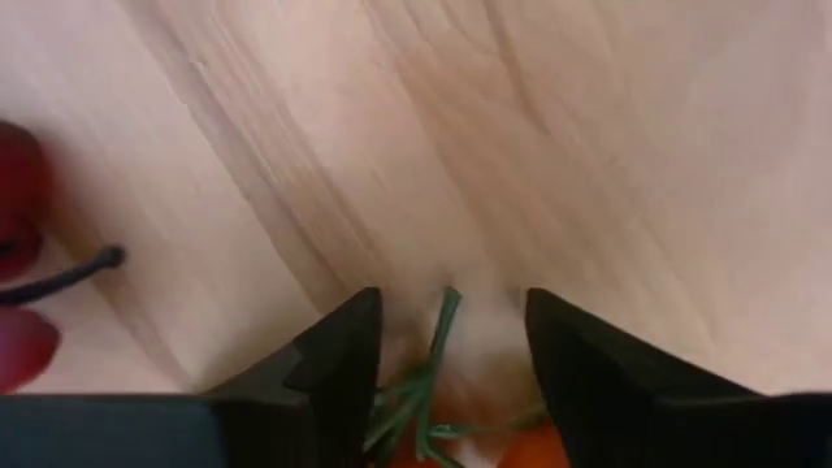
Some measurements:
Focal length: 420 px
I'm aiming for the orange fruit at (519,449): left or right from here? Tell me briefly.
My answer: right.

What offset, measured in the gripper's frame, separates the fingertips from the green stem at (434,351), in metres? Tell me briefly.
Go 0.006 meters to the left, 0.012 meters down and 0.001 meters back.

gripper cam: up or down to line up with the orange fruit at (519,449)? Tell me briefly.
Head down to aim at the orange fruit at (519,449).

